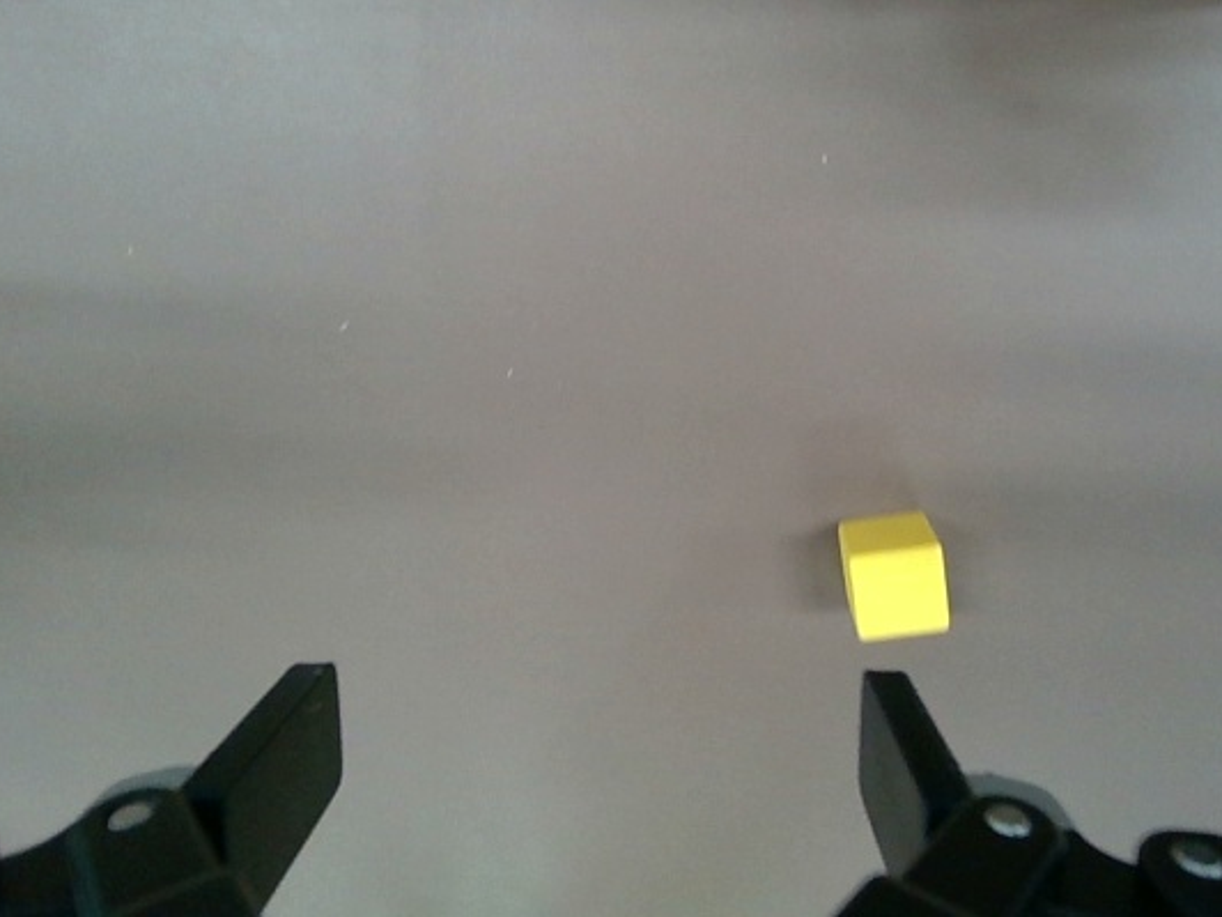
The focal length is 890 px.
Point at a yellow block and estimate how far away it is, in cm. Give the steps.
Position in the image: (887, 550)
Edge pixels: (887, 515), (902, 636)
Apparent size = √((902 − 887)² + (636 − 515)²) = 122 px
True size ≈ 6.6 cm
Distance from the camera = focal length × true size / apparent size = 890 × 6.6 / 122 = 48.1 cm
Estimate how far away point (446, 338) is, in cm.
50.6
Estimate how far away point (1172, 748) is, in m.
0.531
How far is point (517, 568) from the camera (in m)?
0.537
